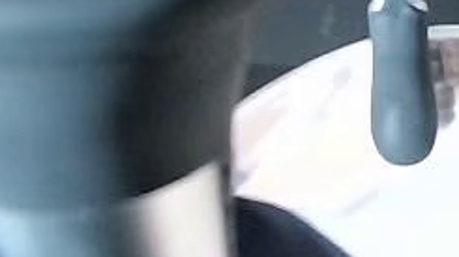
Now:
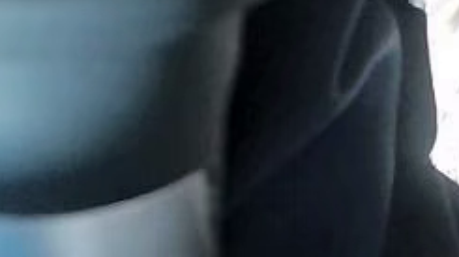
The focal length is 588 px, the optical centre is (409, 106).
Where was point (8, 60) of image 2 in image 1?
on the gripper
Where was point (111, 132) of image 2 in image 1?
on the gripper
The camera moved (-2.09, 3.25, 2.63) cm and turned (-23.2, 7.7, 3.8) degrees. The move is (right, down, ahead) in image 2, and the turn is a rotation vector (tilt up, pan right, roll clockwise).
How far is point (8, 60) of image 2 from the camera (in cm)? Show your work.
Match in image 1: it moves with the camera, so can't triangulate
Estimated depth ≈ 5.3 cm
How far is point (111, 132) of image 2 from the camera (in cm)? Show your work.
Match in image 1: it moves with the camera, so can't triangulate
Estimated depth ≈ 5.8 cm
